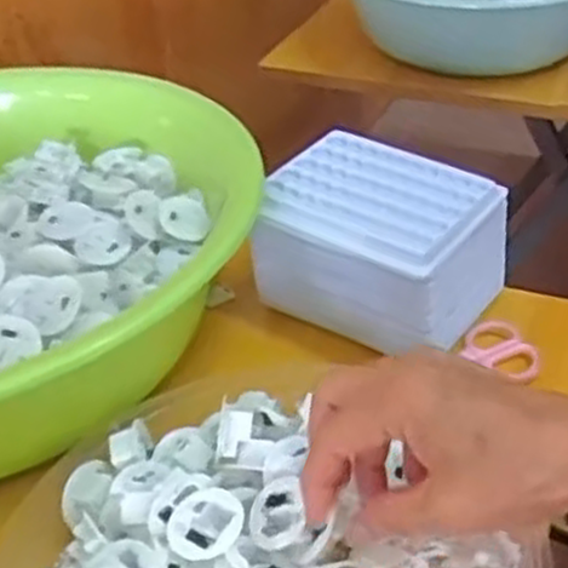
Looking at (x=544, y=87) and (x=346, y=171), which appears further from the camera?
(x=544, y=87)

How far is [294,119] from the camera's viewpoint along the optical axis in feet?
4.25

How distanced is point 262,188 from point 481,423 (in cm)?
24.3

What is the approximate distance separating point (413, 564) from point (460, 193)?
213mm

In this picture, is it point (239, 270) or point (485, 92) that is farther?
point (485, 92)

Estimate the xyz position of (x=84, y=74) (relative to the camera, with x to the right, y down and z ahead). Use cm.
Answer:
(-13.3, -14.3, 63.4)

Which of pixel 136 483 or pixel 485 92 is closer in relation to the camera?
pixel 136 483

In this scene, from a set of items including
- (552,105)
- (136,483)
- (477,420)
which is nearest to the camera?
(477,420)

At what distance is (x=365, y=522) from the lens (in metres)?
0.37

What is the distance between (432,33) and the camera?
2.600ft

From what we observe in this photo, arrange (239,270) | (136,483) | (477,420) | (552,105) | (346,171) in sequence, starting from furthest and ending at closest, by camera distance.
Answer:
(552,105)
(239,270)
(346,171)
(136,483)
(477,420)

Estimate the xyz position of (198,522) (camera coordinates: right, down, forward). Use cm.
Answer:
(-3.6, 10.5, 41.9)

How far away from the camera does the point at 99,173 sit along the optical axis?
2.054ft

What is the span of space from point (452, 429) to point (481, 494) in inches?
1.00

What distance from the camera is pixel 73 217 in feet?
1.94

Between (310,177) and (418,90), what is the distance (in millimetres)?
337

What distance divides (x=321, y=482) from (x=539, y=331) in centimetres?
26.8

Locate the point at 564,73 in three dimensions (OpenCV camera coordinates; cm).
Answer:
(26.8, -20.2, 82.7)

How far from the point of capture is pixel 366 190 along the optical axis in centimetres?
53.0

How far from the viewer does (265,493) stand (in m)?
0.43

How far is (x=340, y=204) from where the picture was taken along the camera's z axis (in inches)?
20.44

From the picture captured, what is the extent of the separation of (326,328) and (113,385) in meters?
0.13

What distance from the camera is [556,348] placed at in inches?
22.89
